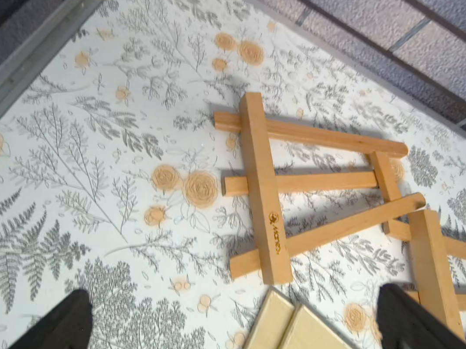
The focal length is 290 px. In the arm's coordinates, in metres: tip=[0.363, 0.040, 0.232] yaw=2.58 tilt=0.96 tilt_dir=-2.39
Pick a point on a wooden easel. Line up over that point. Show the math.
Wooden easel: pixel (262, 184)
Spot straight below the gripper: (151, 288)
Error right in the image ≈ 0.097 m
Error up in the image ≈ 0.090 m
Image right, in the arm's axes = (cos(yaw), sin(yaw)) = (cos(2.58), sin(2.58)) = (-0.846, 0.533)
Image up, in the arm's axes = (-sin(yaw), cos(yaw)) = (-0.533, -0.846)
Move = error right × image right + error up × image up = 0.097 × (-0.846, 0.533) + 0.090 × (-0.533, -0.846) = (-0.130, -0.024) m
Goal = tip + move = (0.363, 0.040) + (-0.130, -0.024) = (0.233, 0.016) m
Length of the move = √((-0.130)² + (-0.024)²) = 0.132 m
Lined up already (within 0.02 m)? 0.132 ≥ 0.02, so no
